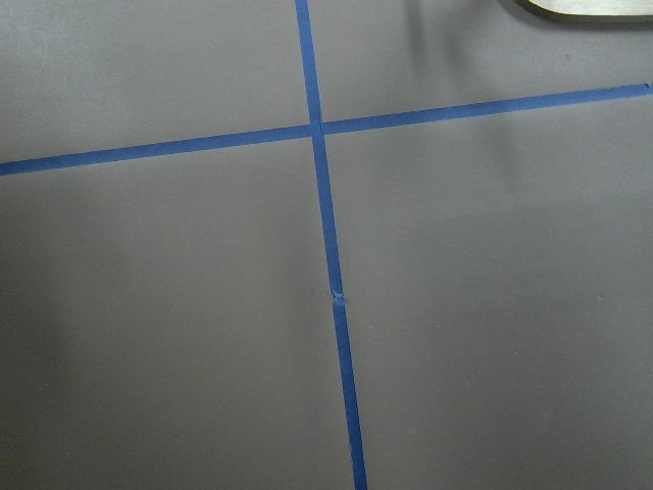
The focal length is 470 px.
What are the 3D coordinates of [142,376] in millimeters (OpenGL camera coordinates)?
(-146, -101, -375)

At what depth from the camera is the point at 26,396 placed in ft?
1.23

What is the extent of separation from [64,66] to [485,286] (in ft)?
1.24

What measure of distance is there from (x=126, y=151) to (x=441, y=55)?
10.31 inches

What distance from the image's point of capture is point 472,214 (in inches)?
14.74

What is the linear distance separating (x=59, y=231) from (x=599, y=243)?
427 mm

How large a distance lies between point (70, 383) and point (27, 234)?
12.4cm

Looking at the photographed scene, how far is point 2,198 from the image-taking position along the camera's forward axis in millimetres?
378

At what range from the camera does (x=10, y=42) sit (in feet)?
1.25

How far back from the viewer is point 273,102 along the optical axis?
0.38 meters

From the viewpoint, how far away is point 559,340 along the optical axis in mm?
372

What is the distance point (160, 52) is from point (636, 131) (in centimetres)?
38.3

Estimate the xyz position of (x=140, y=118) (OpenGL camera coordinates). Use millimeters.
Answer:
(-149, 103, -378)

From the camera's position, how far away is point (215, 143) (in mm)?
377

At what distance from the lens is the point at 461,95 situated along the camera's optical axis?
376mm

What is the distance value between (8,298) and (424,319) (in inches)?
13.04

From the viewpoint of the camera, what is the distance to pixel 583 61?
375 mm

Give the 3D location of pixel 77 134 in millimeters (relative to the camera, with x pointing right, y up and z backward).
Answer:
(-200, 91, -379)
